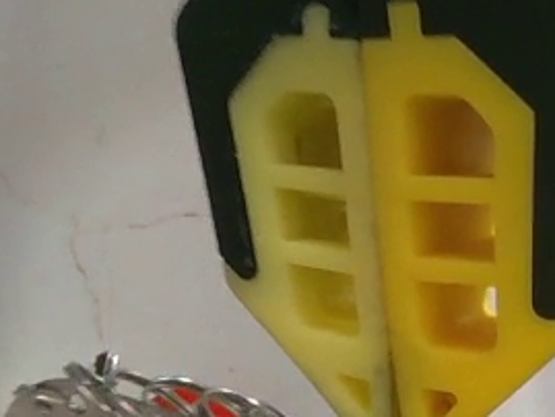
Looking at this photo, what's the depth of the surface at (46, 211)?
25cm

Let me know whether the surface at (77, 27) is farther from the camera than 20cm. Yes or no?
yes

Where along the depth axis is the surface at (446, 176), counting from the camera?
9cm

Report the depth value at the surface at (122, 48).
28cm

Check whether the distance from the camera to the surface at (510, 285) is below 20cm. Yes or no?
yes

